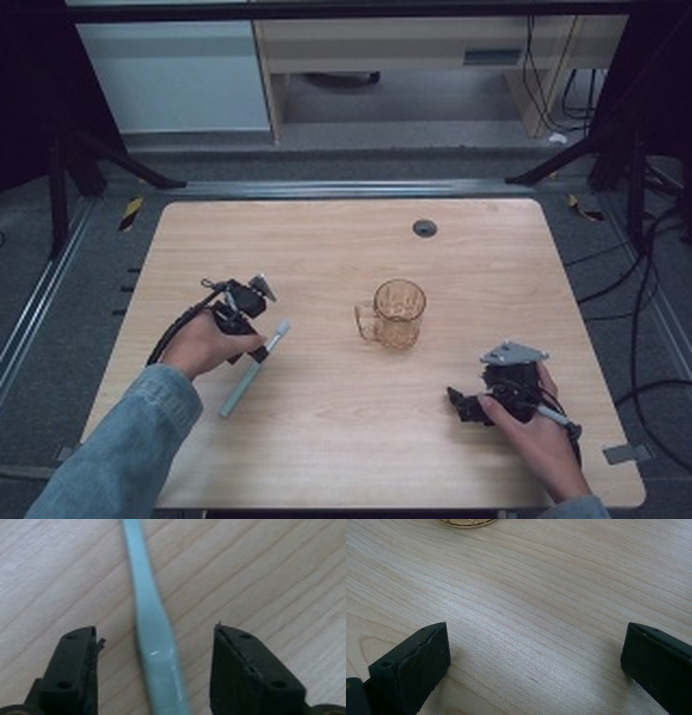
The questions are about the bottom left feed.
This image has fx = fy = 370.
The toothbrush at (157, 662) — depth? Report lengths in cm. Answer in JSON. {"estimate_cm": 13.0}
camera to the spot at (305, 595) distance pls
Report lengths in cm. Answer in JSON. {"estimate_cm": 14.2}
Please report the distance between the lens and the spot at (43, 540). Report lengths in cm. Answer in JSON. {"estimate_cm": 12.4}
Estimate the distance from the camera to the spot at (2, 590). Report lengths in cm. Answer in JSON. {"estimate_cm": 12.2}
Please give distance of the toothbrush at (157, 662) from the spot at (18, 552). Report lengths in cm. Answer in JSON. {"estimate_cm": 6.1}
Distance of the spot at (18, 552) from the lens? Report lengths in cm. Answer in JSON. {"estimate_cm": 12.2}
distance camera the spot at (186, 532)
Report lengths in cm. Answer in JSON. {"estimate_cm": 13.3}
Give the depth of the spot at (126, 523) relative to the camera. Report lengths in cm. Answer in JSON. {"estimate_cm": 12.6}
